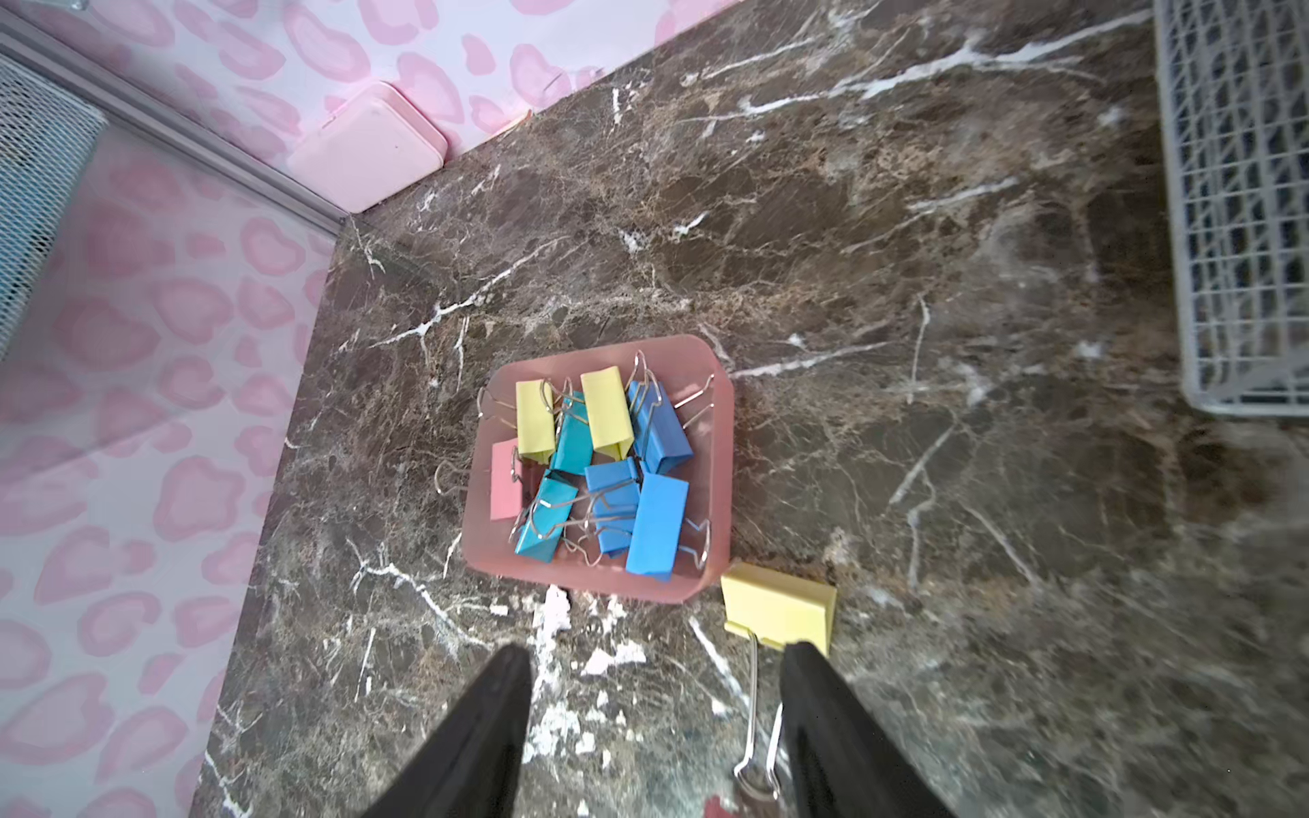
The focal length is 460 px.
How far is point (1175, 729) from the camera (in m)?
0.160
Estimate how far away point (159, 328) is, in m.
0.522
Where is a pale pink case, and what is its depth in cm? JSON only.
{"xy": [375, 148], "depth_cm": 51.5}
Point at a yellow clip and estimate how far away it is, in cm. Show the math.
Pixel: (779, 606)
Edges: (724, 596), (831, 623)
Apparent span = √((831 − 724)² + (623 − 596)²) = 110 px
Actual span ≈ 5.1 cm
Depth = focal length × actual span / apparent span = 460 × 5.1 / 110 = 21.3 cm
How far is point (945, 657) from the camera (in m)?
0.196
